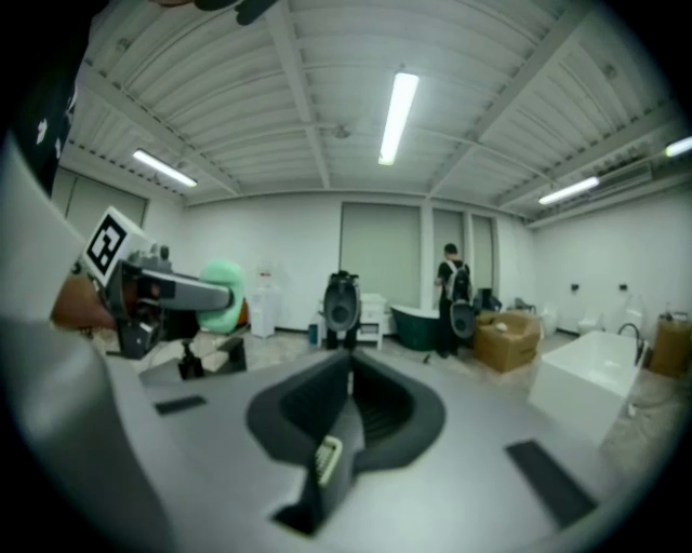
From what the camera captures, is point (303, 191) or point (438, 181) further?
point (303, 191)

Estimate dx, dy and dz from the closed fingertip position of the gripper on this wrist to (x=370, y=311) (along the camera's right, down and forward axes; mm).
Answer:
(297, 565, 2261)

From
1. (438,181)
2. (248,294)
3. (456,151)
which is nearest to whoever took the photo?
(456,151)

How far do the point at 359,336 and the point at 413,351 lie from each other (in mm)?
877

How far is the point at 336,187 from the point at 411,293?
8.089 feet

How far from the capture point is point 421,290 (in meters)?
2.966

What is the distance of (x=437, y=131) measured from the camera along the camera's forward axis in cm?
127.7

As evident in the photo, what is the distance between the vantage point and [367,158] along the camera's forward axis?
2.189m

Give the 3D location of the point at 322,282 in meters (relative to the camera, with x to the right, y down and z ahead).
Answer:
(-0.517, 0.219, 2.924)

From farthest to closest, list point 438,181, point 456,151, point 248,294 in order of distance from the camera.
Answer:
point 248,294 → point 438,181 → point 456,151

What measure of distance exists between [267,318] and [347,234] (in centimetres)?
214.0

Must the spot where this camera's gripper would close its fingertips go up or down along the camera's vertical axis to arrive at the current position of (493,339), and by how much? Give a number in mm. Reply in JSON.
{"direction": "down", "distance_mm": 851}

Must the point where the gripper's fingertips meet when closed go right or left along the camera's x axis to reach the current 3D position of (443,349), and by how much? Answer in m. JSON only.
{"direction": "right", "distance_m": 1.345}

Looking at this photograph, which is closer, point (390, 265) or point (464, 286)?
point (464, 286)

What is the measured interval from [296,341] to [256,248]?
1.938 meters

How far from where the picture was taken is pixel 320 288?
2916 mm

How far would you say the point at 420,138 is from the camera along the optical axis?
166.6 cm

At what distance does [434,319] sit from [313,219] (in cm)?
271.1

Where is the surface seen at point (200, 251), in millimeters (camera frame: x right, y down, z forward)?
(-3450, -445, 2911)

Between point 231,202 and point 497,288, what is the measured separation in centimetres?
613.3

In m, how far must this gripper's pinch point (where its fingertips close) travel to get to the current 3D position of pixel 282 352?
2.515

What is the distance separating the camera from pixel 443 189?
8.958 ft

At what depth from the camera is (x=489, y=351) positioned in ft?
5.333

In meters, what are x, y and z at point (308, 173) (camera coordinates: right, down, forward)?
(-0.757, -1.743, 2.595)

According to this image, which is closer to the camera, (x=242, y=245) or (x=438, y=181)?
(x=438, y=181)

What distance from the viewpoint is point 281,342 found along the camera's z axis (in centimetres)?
240.4

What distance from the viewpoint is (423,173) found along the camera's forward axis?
2420mm
